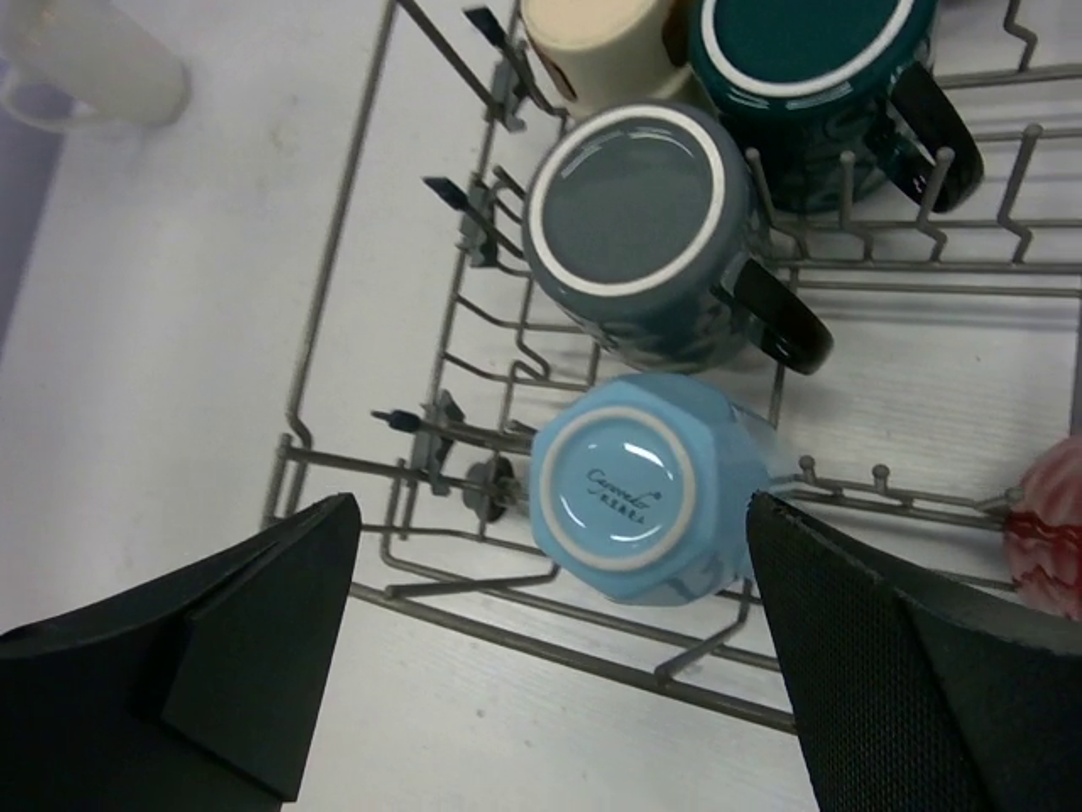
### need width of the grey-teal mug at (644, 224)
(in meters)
It measures about 0.076 m.

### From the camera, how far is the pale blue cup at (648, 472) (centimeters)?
Roughly 18.8 cm.

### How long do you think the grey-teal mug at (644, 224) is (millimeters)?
111 mm or so.

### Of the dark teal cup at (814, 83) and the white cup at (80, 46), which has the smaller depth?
I'd say the dark teal cup.

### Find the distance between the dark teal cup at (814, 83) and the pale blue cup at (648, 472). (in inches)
I get 5.6 in.

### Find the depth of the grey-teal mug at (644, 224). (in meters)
Depth: 0.227 m.

